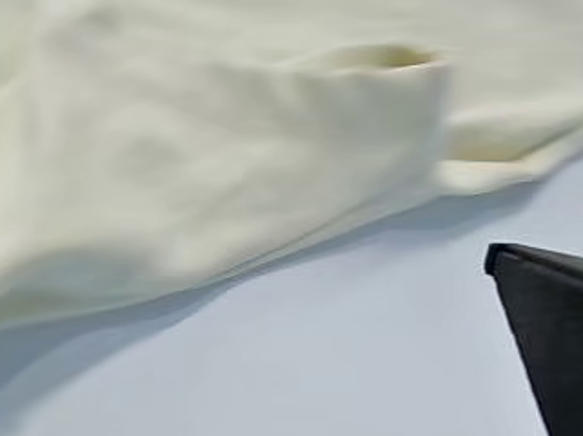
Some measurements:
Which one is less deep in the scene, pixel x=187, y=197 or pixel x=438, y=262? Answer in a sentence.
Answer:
Of pixel x=187, y=197 and pixel x=438, y=262, the shallower in depth is pixel x=187, y=197.
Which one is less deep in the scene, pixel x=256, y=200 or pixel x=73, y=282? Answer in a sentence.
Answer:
Of pixel x=256, y=200 and pixel x=73, y=282, the shallower in depth is pixel x=73, y=282.
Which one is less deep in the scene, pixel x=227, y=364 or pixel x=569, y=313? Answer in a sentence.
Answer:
Of pixel x=227, y=364 and pixel x=569, y=313, the shallower in depth is pixel x=569, y=313.
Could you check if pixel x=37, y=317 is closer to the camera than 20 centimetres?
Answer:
Yes.
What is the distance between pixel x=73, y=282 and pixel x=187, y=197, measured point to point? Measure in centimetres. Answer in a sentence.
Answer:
A straight line from pixel x=73, y=282 to pixel x=187, y=197 would be 4.1 centimetres long.
